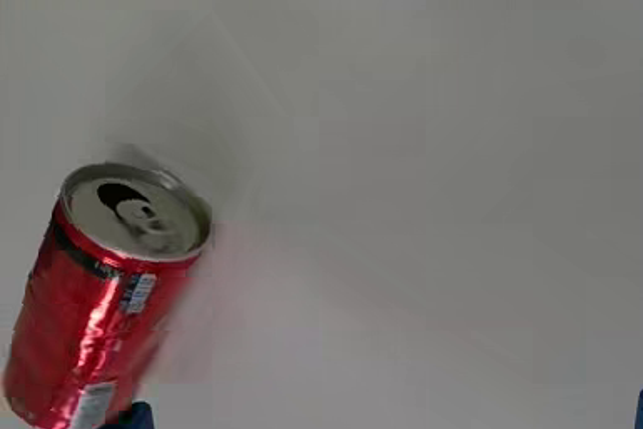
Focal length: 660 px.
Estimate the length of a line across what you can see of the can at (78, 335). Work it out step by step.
Physical span ≈ 11.1 cm
Edge pixels: (35, 428), (159, 164)
Span in the image = sqrt((159 - 35)^2 + (428 - 164)^2) = 292 px
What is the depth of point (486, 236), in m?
0.208
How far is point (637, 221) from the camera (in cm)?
18.7
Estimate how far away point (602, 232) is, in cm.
19.2
